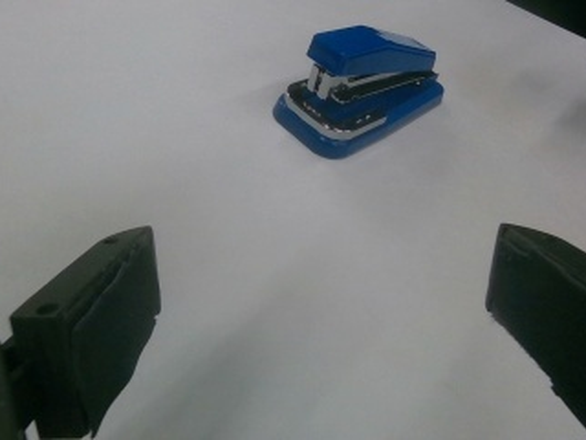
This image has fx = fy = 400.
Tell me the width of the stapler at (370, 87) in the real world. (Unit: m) 0.102
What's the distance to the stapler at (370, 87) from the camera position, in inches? 9.5
